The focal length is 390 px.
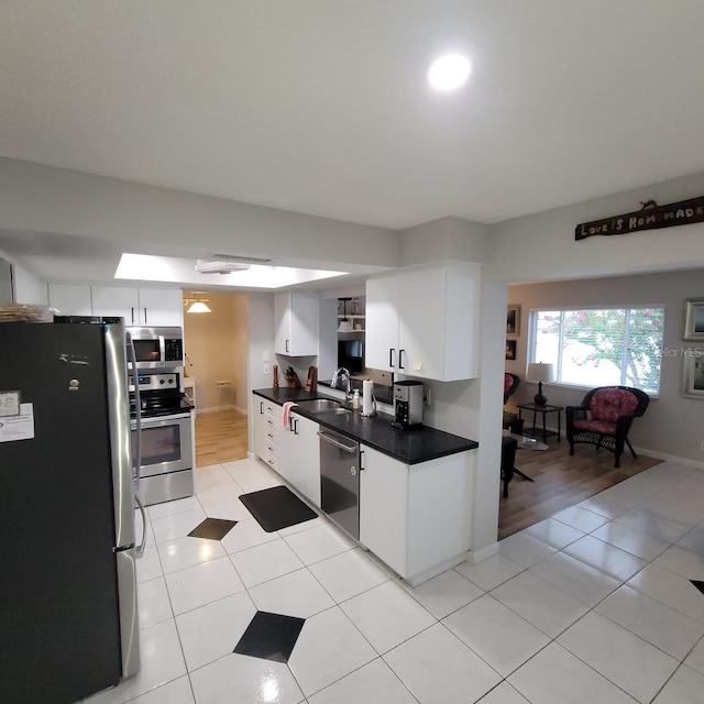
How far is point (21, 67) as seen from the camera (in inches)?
41.0

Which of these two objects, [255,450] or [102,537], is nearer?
[102,537]

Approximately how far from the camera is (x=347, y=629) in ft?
7.31

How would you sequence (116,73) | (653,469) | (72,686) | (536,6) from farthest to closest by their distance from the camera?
(653,469)
(72,686)
(116,73)
(536,6)

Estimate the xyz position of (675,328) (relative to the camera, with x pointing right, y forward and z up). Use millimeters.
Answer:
(4108, 4926, 300)

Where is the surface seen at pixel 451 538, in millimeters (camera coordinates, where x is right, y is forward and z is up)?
(712, 2777, -1333)

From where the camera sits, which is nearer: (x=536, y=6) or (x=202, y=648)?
(x=536, y=6)

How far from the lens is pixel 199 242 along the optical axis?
210cm

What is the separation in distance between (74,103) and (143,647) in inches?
101

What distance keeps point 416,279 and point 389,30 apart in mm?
1972

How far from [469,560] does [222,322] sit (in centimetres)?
586

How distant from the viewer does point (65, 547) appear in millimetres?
1761

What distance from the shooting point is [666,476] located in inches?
178

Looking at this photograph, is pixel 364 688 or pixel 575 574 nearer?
pixel 364 688

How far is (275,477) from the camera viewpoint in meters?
4.40

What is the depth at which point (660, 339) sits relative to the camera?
511 cm

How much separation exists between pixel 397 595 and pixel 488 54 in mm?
2792

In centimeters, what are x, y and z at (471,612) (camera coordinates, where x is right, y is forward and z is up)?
(73, 237, -159)

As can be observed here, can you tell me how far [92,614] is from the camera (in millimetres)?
1836

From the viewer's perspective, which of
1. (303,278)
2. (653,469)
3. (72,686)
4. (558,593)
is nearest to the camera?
(72,686)

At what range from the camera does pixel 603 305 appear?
5594 mm

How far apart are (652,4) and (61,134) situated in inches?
71.5

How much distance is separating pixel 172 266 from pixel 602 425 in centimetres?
555
